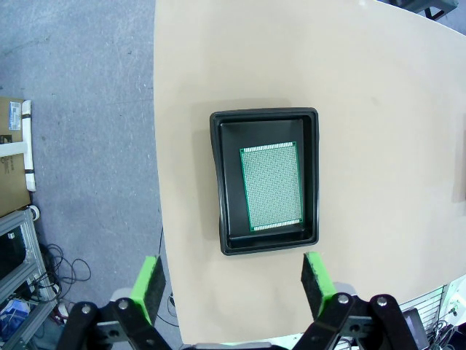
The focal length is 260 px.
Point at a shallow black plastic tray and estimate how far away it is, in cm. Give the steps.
Location: (245, 127)
Edges: (262, 109), (273, 249)
Apparent span = √((273 - 262)² + (249 - 109)²) = 140 px
Real span ≈ 18.8 cm
Depth = focal length × real span / apparent span = 260 × 18.8 / 140 = 34.9 cm
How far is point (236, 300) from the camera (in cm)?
39.2
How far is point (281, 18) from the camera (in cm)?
32.4
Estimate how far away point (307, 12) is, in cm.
32.6
